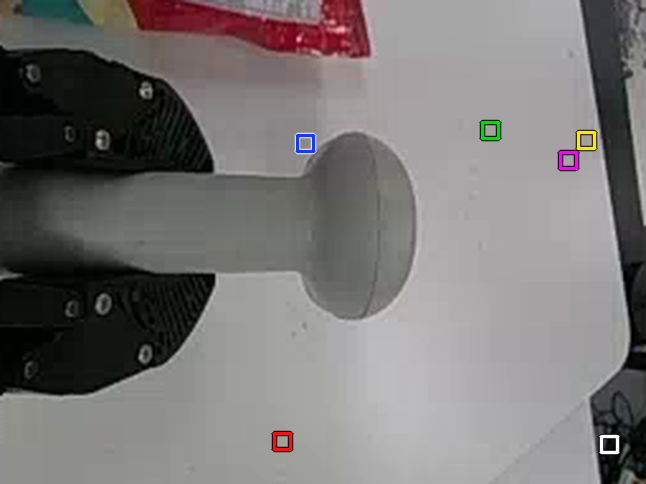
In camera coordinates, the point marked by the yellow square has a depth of 50.6 centimeters.
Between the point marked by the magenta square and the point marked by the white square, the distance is 183.4 centimeters.
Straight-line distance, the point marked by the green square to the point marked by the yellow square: 14.7 centimeters.
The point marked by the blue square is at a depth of 32.8 centimeters.
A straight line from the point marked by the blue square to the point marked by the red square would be 17.1 centimeters long.
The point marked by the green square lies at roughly 42.5 centimeters from the camera.
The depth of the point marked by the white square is 191.8 centimeters.
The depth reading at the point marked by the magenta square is 48.8 centimeters.
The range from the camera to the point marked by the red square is 31.5 centimeters.
